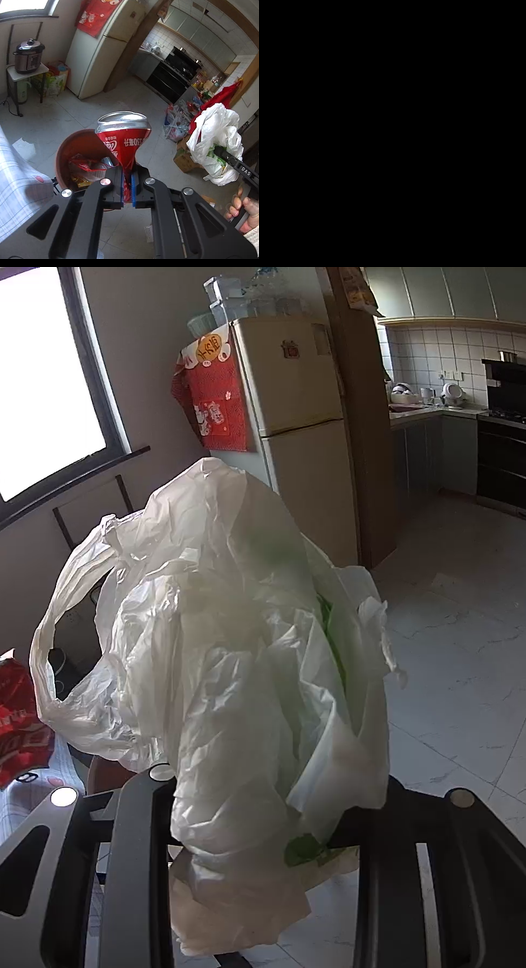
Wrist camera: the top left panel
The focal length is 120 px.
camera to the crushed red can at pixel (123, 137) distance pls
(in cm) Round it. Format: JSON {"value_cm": 9}
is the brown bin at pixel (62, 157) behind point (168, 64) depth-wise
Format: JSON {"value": false}
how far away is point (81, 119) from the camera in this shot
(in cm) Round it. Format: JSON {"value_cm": 129}
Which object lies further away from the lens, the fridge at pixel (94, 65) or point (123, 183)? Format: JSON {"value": "fridge at pixel (94, 65)"}
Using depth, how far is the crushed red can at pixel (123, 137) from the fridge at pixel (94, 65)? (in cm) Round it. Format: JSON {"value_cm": 132}
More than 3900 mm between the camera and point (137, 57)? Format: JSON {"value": false}
